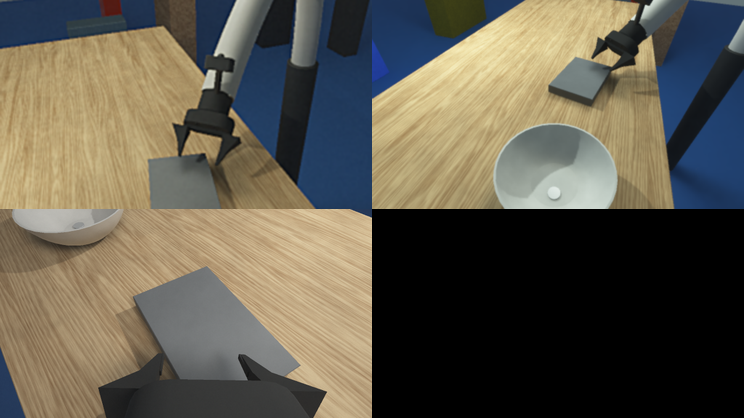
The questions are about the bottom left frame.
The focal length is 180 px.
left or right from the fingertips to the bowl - Left
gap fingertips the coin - 13.9 inches
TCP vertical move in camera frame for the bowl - Up
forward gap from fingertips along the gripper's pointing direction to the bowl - 10.8 inches
